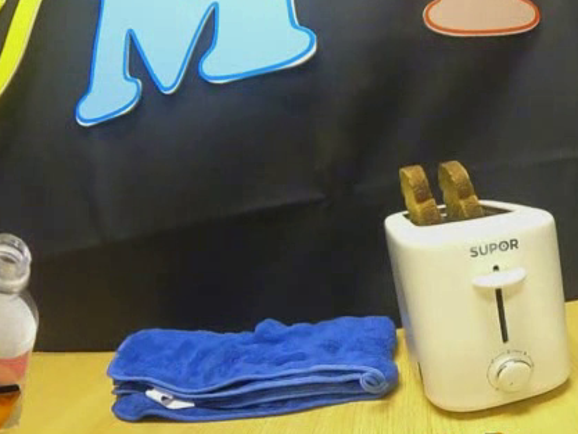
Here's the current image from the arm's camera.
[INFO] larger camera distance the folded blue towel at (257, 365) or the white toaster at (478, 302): the folded blue towel
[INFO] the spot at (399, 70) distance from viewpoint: 0.502 m
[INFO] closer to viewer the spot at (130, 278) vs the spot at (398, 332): the spot at (398, 332)
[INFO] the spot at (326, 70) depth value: 0.515 m
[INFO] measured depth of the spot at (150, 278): 0.582 m
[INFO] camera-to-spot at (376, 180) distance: 0.518 m
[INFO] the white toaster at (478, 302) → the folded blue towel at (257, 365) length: 0.237 m
